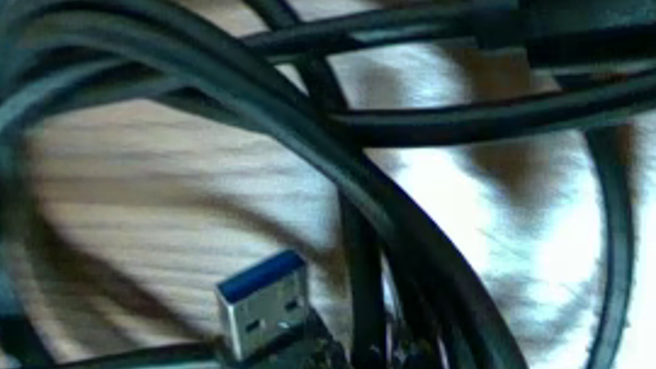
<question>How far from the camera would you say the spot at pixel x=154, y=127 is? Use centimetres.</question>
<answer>Maybe 14.0 cm.</answer>
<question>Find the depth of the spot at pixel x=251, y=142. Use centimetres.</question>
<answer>It's 13.4 cm away.</answer>
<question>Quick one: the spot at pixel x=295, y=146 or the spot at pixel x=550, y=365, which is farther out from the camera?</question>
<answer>The spot at pixel x=550, y=365 is deeper.</answer>
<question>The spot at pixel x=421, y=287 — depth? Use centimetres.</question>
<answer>10.7 cm.</answer>
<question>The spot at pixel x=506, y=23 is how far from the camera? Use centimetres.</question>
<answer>I'd say 9.8 cm.</answer>
